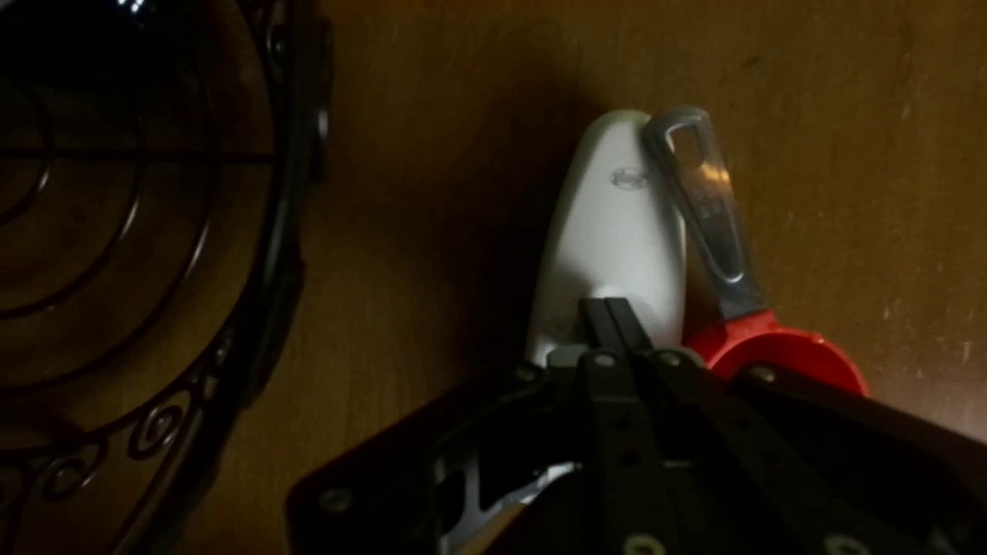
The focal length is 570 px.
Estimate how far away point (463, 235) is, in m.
0.200
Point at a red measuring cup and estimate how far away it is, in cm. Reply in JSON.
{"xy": [749, 340], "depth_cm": 17.4}
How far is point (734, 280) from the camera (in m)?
0.170
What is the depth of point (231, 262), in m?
0.198
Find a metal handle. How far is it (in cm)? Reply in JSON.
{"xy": [680, 137], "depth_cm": 17.4}
